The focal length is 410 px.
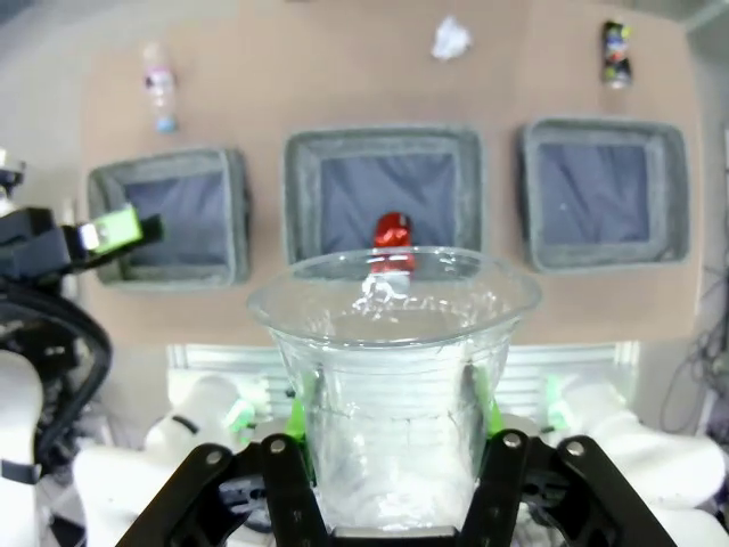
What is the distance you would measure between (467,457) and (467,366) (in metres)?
0.027

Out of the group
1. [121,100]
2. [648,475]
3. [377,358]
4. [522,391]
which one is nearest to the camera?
[377,358]

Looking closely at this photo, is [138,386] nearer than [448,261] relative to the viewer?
No

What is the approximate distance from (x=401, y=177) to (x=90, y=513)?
73.1cm

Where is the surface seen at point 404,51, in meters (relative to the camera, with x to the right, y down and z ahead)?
(0.069, -0.367, 0.597)

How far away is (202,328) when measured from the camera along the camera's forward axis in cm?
71.7

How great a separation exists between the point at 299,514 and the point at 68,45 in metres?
2.467

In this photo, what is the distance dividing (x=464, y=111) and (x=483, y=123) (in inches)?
1.42

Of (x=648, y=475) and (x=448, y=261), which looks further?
(x=648, y=475)

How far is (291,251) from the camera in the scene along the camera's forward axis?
60.7 cm

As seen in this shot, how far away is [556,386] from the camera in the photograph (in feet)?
2.593

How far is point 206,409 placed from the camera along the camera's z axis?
2.530 feet

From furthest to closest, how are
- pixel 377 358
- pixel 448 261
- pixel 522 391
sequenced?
1. pixel 522 391
2. pixel 448 261
3. pixel 377 358

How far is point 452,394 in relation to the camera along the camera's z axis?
0.095 m

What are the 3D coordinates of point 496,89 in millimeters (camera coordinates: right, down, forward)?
(212, -304, 589)

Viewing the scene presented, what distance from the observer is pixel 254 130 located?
0.648 meters

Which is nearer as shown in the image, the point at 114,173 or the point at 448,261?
the point at 448,261

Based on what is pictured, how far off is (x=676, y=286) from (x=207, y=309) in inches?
33.32

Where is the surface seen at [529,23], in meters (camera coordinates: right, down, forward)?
(0.277, -0.428, 0.560)

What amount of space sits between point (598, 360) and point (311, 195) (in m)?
0.668

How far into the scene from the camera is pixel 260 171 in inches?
25.90

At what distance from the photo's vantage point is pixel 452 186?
2.030ft

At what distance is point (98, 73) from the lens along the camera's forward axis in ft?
2.166
